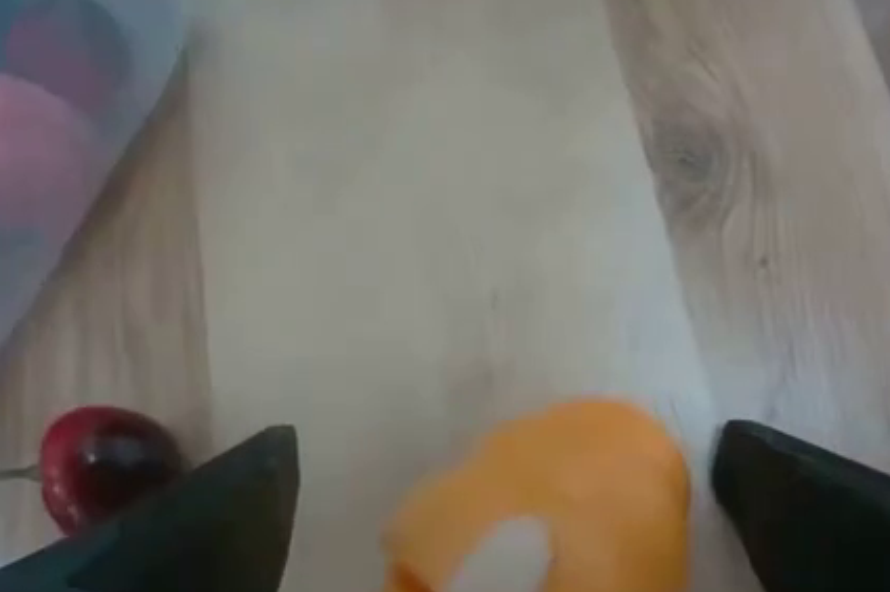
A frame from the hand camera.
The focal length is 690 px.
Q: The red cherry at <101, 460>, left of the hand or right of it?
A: left
